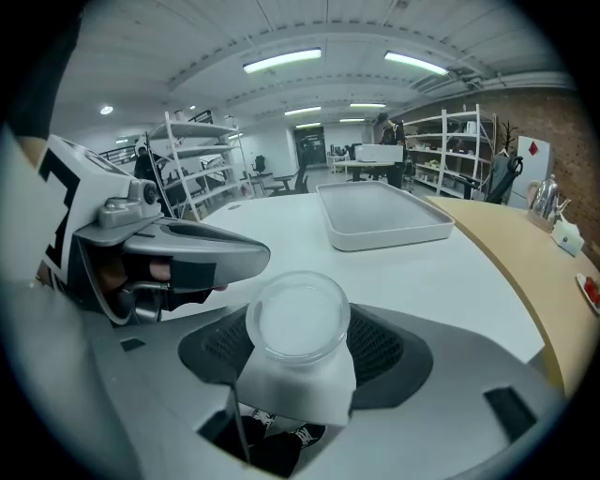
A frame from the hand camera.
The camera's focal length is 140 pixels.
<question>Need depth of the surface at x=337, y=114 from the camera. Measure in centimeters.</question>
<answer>around 468.0 cm</answer>
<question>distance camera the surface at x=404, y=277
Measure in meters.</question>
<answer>around 0.167 m</answer>
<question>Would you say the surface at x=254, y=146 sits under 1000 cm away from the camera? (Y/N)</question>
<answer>Y</answer>
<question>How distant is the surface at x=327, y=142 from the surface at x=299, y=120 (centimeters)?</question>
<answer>around 152.9 cm</answer>
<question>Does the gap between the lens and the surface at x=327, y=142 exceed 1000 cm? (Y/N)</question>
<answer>N</answer>
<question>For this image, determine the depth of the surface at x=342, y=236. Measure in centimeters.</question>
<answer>around 22.4 cm</answer>
